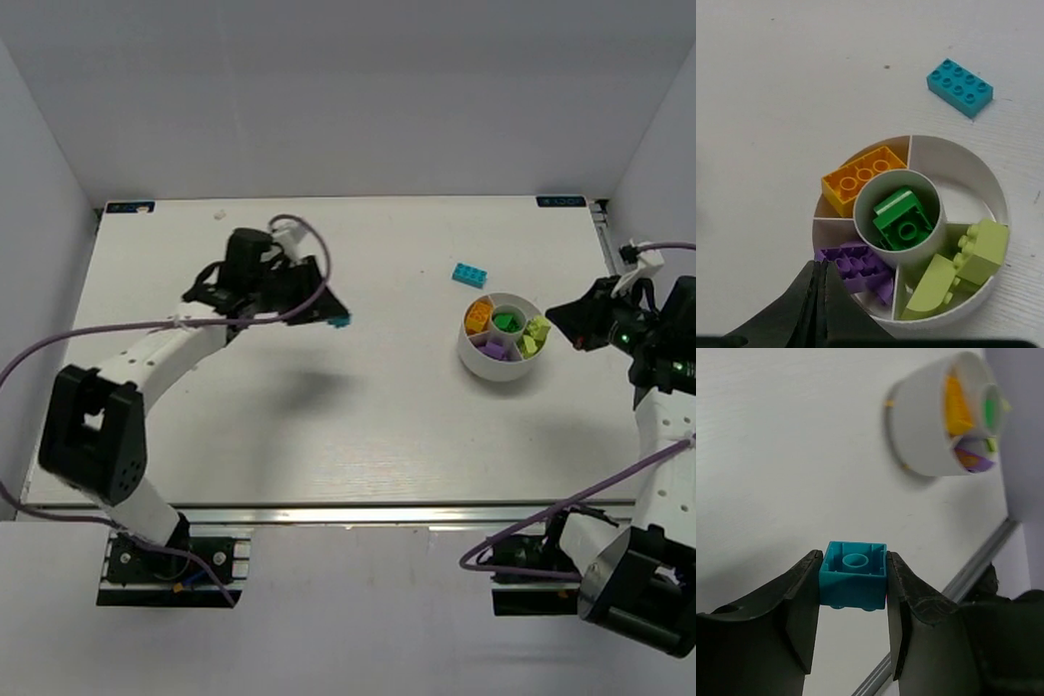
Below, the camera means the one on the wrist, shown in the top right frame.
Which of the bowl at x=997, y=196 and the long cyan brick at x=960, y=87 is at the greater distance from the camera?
The long cyan brick.
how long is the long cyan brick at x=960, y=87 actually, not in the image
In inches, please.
2.6in.
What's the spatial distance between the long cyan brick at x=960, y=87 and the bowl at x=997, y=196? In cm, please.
15.5cm.
